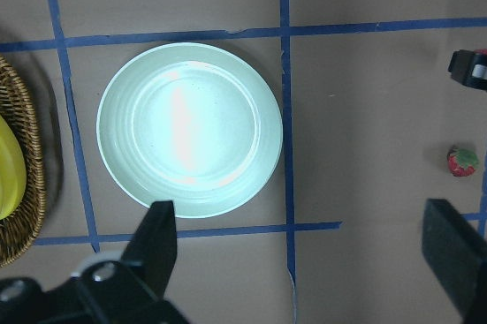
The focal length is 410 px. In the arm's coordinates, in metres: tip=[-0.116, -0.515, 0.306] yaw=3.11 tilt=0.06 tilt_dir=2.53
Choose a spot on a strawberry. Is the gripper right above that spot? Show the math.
Strawberry: pixel (462, 160)
Spot straight below the gripper: (270, 80)
Gap right in the image ≈ 0.215 m
Gap up in the image ≈ -0.096 m
Image right, in the arm's axes = (cos(yaw), sin(yaw)) = (cos(3.11), sin(3.11)) = (-1.000, 0.032)
Image up, in the arm's axes = (-sin(yaw), cos(yaw)) = (-0.032, -1.000)
Move = gap right × image right + gap up × image up = 0.215 × (-1.000, 0.032) + (-0.096) × (-0.032, -1.000) = (-0.212, 0.103) m
New position = tip + move = (-0.116, -0.515) + (-0.212, 0.103) = (-0.328, -0.412) m
Distance to move = √((-0.212)² + 0.103²) = 0.236 m
Lined up (within 0.02 m)? 0.236 ≥ 0.02, so no
